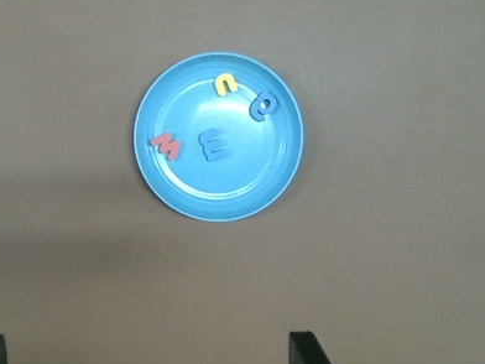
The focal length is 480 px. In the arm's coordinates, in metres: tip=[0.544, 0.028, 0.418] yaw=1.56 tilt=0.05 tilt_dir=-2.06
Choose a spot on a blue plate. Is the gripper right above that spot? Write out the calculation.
Blue plate: at (218, 125)
Where the gripper would land: (183, 181)
Gap right in the picture ~ 0.042 m
Gap up in the picture ~ 0.067 m
Picture right, in the arm's axes = (cos(yaw), sin(yaw)) = (cos(1.56), sin(1.56)) = (0.011, 1.000)
Picture up, in the arm's axes = (-sin(yaw), cos(yaw)) = (-1.000, 0.011)
Move = gap right * picture right + gap up * picture up = 0.042 * (0.011, 1.000) + 0.067 * (-1.000, 0.011) = (-0.067, 0.043) m
Goal = tip + move = (0.544, 0.028) + (-0.067, 0.043) = (0.477, 0.071) m
Length of the move = sqrt((-0.067)**2 + 0.043**2) = 0.080 m
Lined up (within 0.02 m)? 0.080 >= 0.02, so no
